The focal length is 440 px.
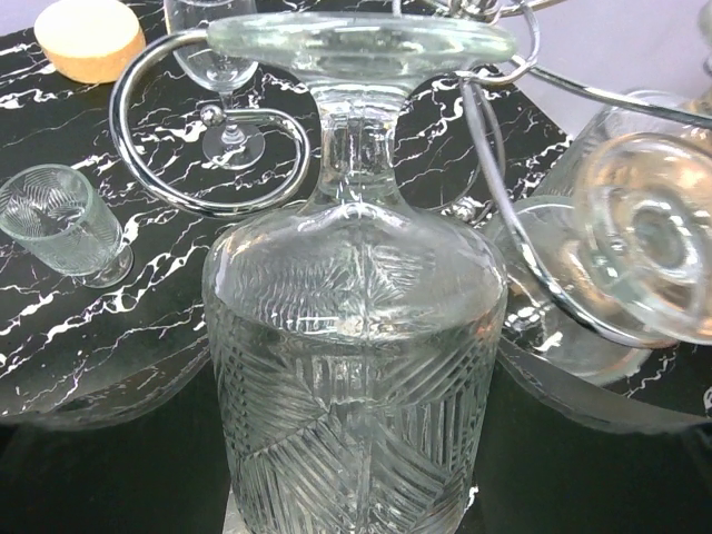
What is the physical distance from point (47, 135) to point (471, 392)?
565mm

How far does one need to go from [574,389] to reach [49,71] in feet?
2.115

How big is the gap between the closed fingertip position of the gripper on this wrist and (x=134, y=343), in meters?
0.332

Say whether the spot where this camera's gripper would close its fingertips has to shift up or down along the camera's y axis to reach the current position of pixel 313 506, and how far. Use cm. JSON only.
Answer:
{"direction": "down", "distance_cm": 2.6}

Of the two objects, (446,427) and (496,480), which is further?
(496,480)

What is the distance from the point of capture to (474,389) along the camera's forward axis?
86 millimetres

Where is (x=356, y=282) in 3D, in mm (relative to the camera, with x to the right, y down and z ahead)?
(-1, 2, 72)

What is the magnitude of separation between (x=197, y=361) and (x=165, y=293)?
1.171 feet

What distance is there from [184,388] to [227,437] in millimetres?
20

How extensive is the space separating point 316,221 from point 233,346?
0.091 feet

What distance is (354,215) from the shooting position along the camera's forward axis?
3.16 inches

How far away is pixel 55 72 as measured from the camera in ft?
1.672

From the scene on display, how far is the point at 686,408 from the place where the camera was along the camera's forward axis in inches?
17.86

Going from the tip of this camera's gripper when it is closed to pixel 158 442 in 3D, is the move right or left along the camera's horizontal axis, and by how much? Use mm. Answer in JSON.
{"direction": "left", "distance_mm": 36}

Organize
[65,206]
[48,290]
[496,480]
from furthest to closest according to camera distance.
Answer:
[48,290]
[65,206]
[496,480]

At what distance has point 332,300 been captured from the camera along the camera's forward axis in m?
0.070

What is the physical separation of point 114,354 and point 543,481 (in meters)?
0.411

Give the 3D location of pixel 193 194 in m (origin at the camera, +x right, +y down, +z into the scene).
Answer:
(-0.182, -0.084, 0.472)

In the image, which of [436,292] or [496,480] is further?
[496,480]

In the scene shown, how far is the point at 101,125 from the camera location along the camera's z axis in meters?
0.491

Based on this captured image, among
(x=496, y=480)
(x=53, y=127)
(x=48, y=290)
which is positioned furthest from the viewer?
(x=53, y=127)

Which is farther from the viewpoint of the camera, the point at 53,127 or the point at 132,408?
the point at 53,127

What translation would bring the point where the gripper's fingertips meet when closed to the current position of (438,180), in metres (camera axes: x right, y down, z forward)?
(0.097, -0.129, 0.378)

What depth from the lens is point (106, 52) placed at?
48.6 centimetres

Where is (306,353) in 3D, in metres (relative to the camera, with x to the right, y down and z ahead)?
(-0.009, 0.013, 0.070)

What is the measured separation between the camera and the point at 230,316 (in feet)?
0.260

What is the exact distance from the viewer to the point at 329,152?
0.079m
